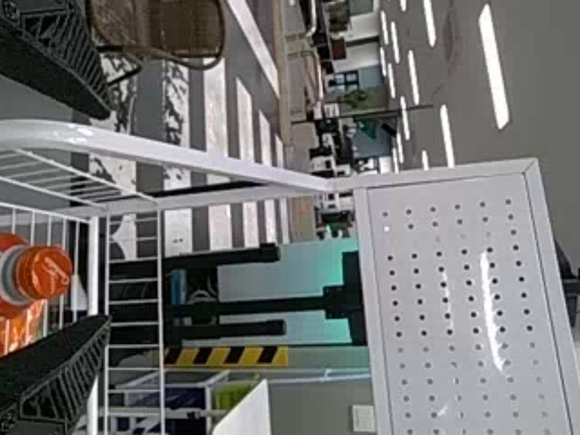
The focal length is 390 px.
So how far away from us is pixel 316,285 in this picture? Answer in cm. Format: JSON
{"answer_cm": 218}
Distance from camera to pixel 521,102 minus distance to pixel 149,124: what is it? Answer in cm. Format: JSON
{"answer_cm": 110}
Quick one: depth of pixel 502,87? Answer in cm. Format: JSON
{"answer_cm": 401}
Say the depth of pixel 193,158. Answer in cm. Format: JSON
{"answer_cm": 33}
